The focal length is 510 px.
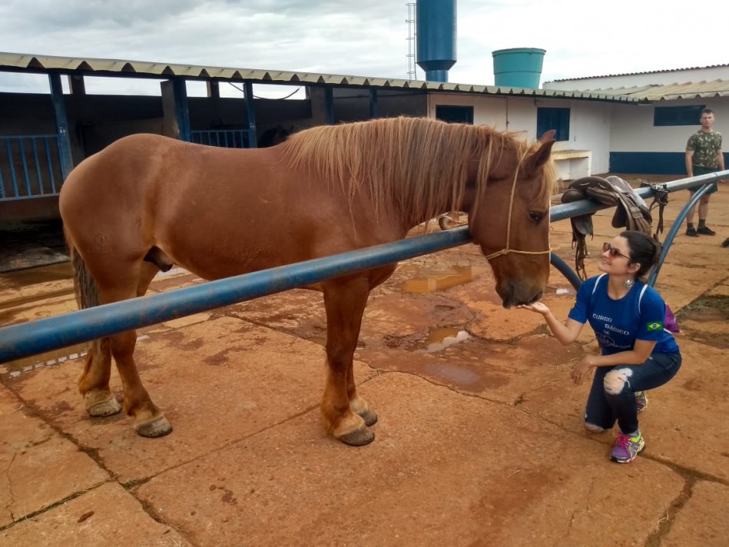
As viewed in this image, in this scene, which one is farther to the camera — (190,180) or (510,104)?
(510,104)

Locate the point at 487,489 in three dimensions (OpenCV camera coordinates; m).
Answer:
(0.54, 0.95, 2.24)

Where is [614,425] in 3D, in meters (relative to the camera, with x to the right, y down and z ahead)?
(1.34, 0.82, 2.73)

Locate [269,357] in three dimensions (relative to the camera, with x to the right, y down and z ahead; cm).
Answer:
(-71, 63, 381)

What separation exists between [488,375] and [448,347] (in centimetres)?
56

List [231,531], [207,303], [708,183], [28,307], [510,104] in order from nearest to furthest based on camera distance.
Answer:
[207,303] → [231,531] → [708,183] → [28,307] → [510,104]

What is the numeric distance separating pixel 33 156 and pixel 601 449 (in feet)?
40.1

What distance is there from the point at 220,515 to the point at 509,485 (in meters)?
1.27

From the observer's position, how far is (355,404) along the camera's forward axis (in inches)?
112

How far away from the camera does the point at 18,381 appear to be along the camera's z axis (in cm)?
348

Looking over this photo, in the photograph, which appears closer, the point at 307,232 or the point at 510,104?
the point at 307,232

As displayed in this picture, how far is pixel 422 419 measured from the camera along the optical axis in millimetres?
2869

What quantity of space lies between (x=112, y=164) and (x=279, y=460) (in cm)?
177

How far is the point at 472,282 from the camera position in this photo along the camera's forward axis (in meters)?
5.76

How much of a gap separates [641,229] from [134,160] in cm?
263

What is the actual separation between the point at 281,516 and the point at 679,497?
1671mm

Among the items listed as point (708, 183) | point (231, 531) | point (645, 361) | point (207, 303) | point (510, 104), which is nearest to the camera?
point (207, 303)

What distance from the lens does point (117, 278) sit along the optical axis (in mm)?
2692

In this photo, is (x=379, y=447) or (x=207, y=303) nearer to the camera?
(x=207, y=303)

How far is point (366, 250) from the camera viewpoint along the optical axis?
1.63 metres

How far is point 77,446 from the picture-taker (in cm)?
268

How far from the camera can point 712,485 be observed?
220cm

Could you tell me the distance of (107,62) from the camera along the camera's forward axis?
6943 millimetres
